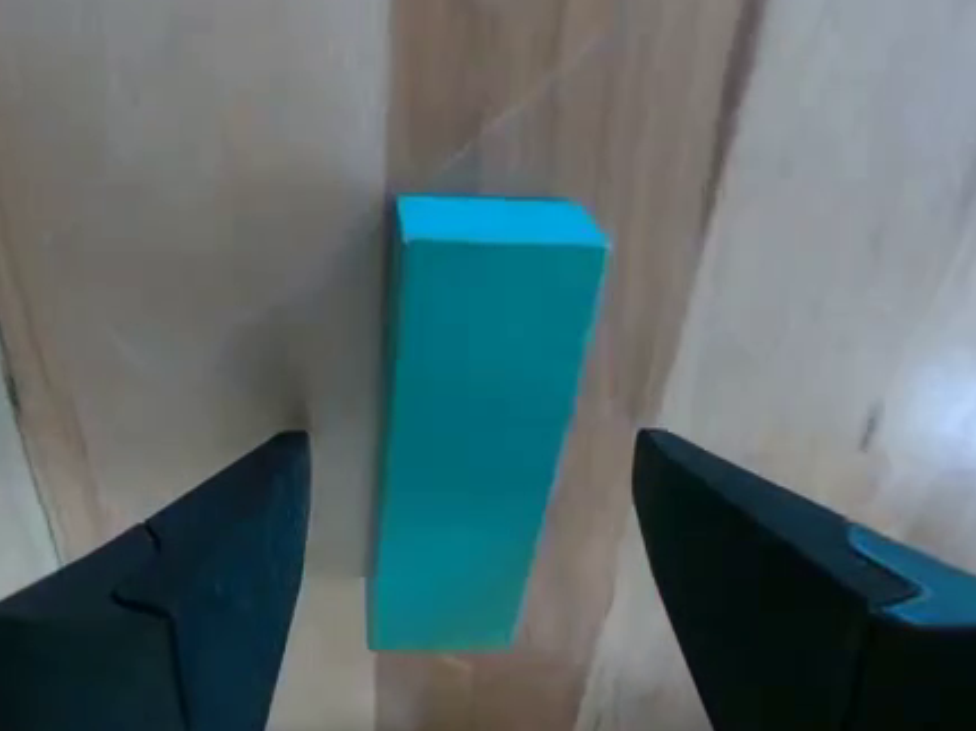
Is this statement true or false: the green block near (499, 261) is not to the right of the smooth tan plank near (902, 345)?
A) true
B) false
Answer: A
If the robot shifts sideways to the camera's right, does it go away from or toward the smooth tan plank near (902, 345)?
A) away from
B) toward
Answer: B
